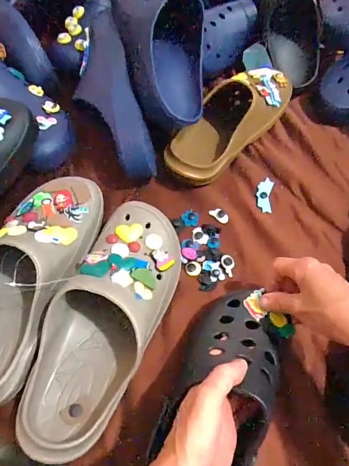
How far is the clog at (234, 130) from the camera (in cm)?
55.1
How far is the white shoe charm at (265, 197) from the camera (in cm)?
53.5
